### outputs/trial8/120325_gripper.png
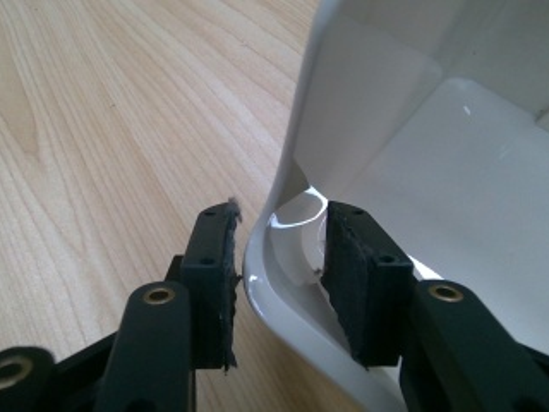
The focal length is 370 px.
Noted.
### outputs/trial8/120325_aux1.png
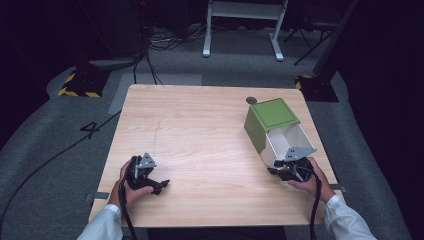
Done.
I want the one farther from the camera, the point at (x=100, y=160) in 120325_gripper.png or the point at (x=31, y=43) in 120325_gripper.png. point at (x=31, y=43) in 120325_gripper.png
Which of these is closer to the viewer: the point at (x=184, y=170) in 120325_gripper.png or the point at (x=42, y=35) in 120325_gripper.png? point at (x=184, y=170) in 120325_gripper.png
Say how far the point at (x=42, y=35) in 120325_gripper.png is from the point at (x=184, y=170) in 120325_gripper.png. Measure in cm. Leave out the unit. 11
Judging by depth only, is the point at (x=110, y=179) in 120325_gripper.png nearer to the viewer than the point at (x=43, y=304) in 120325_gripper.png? No
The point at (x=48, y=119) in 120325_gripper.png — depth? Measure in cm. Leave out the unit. 16
